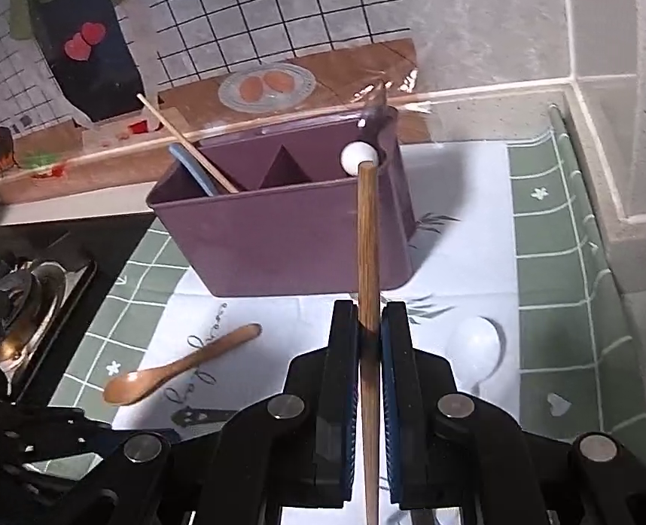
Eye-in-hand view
Can you tell how far the spot at x=205, y=163 is from the camera?
Answer:
14.9 inches
Give a pixel on the gas stove, and its distance along the optical axis in inches.
Answer:
x=18, y=295, 17.9 inches
Let me know the depth of the wooden chopstick located at x=368, y=257.
Answer:
5.2 inches
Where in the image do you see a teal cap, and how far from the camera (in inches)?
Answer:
I don't see the teal cap anywhere in the frame.
